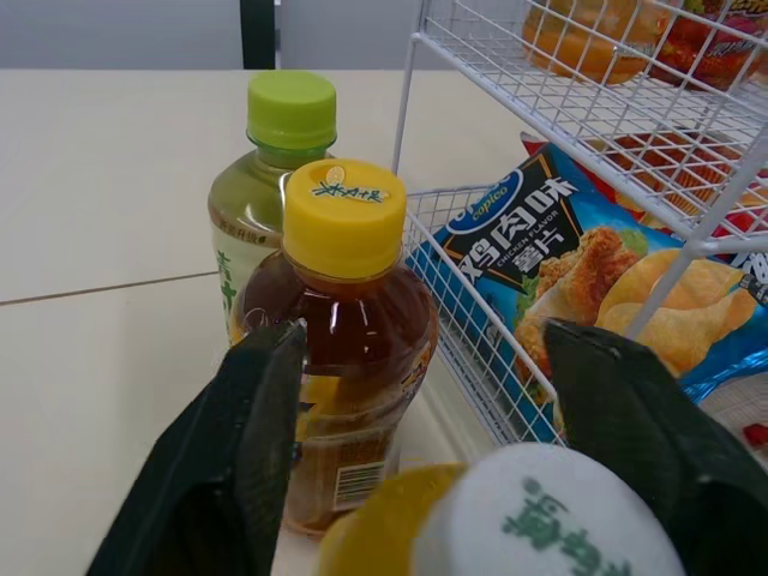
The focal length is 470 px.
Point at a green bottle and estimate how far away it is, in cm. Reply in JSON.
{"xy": [292, 102], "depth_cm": 14.5}
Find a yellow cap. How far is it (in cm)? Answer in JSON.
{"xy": [345, 204], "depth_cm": 10.8}
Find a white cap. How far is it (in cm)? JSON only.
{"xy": [543, 510], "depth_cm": 5.9}
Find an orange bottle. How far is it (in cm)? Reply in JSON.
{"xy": [337, 276], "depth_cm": 11.4}
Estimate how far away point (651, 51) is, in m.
0.21
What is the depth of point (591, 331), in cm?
9.0
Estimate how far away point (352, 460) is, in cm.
15.3
